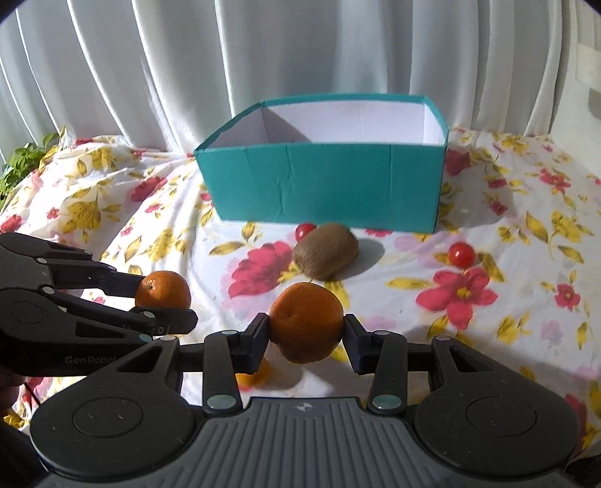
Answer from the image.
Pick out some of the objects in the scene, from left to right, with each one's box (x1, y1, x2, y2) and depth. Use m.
- teal box: [194, 94, 448, 233]; 0.257 m
- brown kiwi: [293, 223, 359, 280]; 0.265 m
- red cherry tomato: [295, 223, 317, 242]; 0.305 m
- red cherry tomato: [448, 242, 476, 269]; 0.248 m

